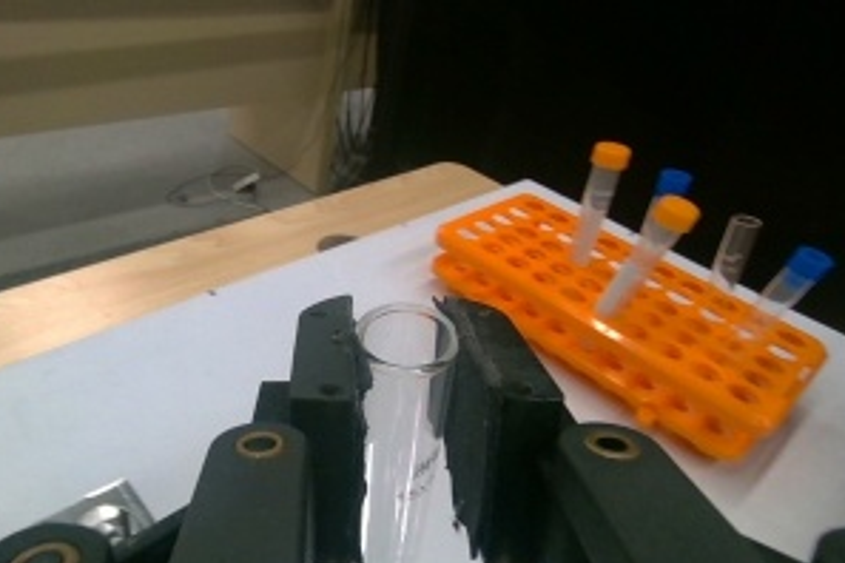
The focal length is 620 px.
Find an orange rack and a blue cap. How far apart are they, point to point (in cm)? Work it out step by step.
Orange rack: pixel (709, 382), depth: about 35.0 cm
Blue cap: pixel (812, 263), depth: about 31.7 cm
Difference across the image: about 7.2 cm
Depth difference = 35.0 - 31.7 = 3.3 cm
Total distance = sqrt(difference across the image^2 + depth difference^2) = sqrt(7.2^2 + 3.3^2) = 7.9 cm
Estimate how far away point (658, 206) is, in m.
0.340
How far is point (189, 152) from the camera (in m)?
2.159
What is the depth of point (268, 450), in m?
0.072
